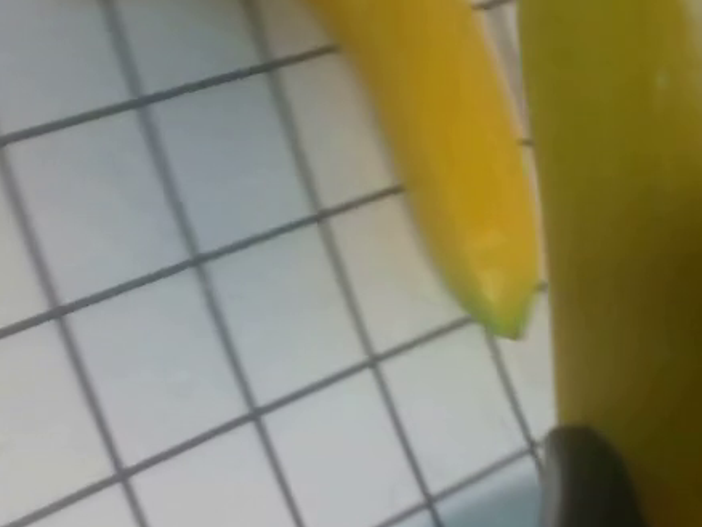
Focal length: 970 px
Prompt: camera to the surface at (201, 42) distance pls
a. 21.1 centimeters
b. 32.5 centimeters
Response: b

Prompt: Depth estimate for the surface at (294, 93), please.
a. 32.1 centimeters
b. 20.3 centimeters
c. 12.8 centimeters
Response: a

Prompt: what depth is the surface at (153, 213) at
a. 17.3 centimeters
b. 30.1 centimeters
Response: b

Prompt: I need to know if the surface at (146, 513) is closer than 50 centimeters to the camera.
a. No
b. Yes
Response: b

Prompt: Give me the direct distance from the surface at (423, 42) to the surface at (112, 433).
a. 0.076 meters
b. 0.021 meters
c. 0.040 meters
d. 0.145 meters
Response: d

